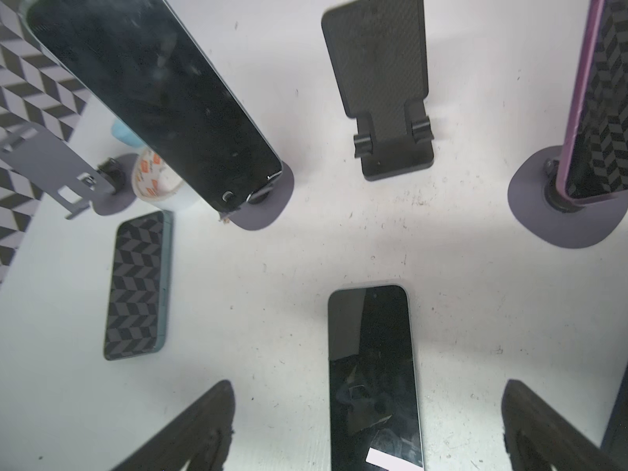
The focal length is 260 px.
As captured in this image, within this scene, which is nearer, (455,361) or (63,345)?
(455,361)

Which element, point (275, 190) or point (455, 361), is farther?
point (275, 190)

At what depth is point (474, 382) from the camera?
17.3 cm

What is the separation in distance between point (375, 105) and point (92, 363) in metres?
0.389

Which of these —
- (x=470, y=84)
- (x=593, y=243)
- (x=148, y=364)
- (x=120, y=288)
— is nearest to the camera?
(x=593, y=243)

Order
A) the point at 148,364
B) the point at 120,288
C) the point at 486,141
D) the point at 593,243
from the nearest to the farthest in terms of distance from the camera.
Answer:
the point at 593,243
the point at 486,141
the point at 148,364
the point at 120,288

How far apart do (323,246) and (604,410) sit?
0.775 ft

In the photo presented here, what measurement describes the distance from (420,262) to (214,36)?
0.441 metres

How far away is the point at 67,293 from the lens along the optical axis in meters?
0.385

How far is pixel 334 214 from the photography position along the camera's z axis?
0.860ft

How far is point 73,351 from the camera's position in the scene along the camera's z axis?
13.74 inches

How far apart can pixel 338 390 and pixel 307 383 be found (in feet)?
0.096

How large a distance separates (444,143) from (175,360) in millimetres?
334

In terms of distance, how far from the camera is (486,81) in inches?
9.33

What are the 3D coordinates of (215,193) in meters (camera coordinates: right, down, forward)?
(-0.080, -0.032, 0.243)

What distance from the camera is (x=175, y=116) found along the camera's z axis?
21.0 cm

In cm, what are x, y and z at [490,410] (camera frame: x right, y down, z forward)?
(12.5, 11.7, 16.4)

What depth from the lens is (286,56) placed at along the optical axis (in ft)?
1.187

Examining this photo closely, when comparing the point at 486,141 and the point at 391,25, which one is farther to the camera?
the point at 486,141

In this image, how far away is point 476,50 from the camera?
25.2 cm

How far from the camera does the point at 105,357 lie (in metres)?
0.318

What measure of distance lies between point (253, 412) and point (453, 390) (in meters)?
0.171

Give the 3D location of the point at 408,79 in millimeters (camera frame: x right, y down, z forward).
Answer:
(72, -109, 190)
